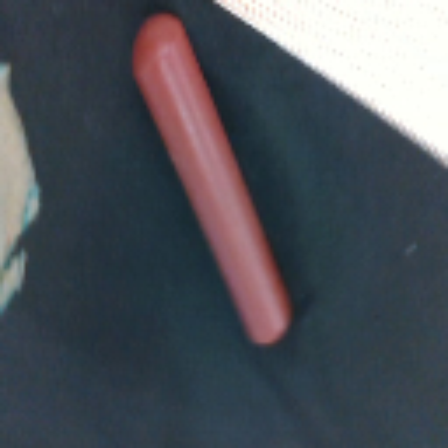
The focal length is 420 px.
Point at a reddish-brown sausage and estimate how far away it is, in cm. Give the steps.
Position in the image: (211, 176)
Endpoints: (187, 189), (239, 169)
Span in pixels = sqrt((239 - 187)^2 + (189 - 169)^2) = 56 px
Real span ≈ 1.9 cm
Distance = focal length * real span / span in pixels = 420 * 1.9 / 56 = 14.2 cm
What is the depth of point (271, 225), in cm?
15.9
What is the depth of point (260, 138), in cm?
14.9
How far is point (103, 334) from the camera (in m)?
0.180
